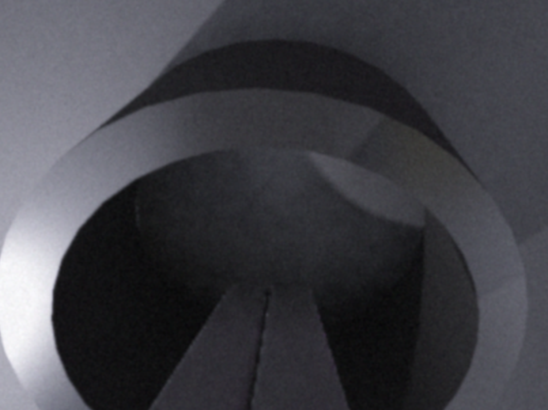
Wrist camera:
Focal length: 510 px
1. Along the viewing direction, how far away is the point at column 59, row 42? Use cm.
12.0cm
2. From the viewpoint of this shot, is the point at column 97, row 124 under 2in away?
No
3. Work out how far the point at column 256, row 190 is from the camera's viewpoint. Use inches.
5.2in
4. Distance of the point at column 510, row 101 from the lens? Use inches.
4.6in
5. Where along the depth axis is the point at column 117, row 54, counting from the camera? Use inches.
4.7in
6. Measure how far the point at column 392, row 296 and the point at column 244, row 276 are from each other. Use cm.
4.2cm
